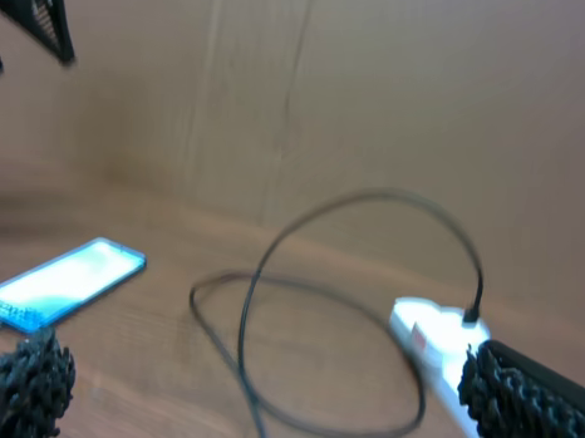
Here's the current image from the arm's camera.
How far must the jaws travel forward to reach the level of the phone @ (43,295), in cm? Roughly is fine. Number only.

25

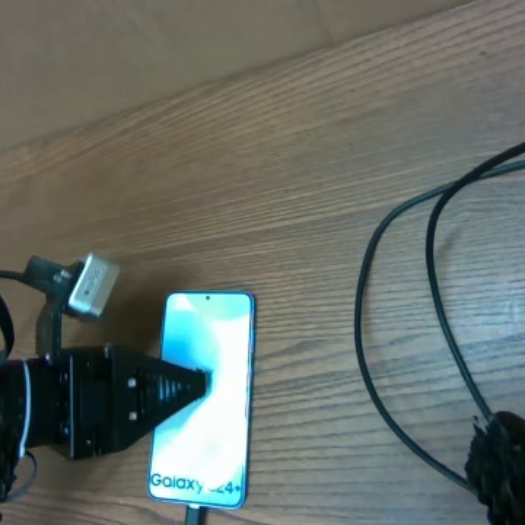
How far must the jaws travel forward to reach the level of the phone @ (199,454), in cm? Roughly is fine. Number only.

19

